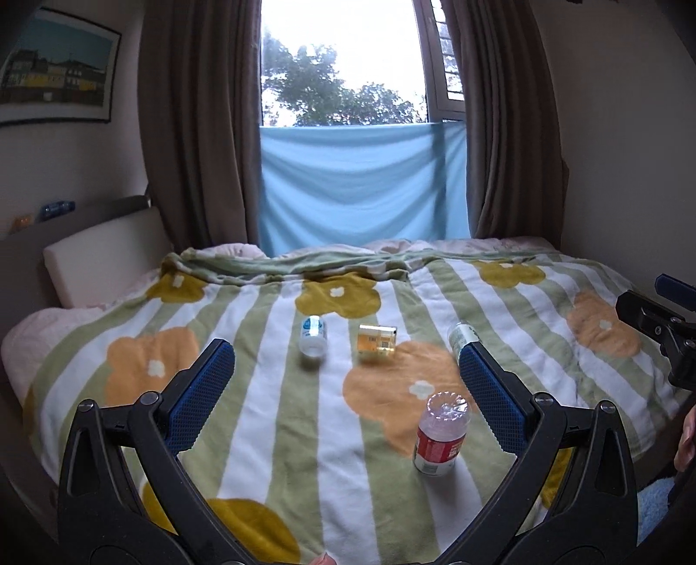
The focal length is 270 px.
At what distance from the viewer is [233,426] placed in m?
0.363

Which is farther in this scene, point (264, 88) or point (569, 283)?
point (264, 88)

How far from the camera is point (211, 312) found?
662 millimetres

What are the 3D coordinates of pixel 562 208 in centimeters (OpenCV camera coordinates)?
(115.7, -31.2, 107.8)

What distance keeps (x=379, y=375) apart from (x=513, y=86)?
1400 mm

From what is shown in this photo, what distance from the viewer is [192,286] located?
0.768 meters

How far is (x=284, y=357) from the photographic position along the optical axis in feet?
1.798

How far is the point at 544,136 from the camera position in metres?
1.010

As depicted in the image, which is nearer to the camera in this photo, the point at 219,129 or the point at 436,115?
the point at 219,129

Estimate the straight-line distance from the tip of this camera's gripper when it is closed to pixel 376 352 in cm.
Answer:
45.5

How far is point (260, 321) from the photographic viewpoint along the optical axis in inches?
25.57

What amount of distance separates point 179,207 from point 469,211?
4.665 ft

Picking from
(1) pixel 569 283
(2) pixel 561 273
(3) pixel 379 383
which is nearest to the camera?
(3) pixel 379 383

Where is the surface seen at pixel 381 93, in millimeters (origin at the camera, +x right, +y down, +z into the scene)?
(170, -879, 1153)

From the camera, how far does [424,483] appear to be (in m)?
0.263

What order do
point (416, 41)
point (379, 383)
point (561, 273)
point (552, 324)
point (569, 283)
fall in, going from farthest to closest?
point (416, 41), point (561, 273), point (569, 283), point (552, 324), point (379, 383)

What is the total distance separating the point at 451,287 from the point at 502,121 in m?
0.883

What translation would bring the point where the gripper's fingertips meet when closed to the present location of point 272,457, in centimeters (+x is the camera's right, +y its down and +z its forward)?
(-11.2, 25.0, 18.3)

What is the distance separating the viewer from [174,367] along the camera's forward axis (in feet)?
1.470

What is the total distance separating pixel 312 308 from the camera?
71.9cm

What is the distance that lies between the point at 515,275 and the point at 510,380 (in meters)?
0.800

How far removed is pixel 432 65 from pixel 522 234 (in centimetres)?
102.2

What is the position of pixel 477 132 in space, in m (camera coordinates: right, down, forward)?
(0.610, -0.633, 1.043)

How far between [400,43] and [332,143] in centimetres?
71.3

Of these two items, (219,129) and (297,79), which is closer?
(219,129)

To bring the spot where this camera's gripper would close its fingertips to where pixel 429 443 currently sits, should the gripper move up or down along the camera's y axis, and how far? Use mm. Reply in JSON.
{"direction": "down", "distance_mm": 178}

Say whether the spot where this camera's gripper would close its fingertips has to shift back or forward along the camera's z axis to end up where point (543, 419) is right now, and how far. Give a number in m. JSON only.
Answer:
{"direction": "back", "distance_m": 0.076}
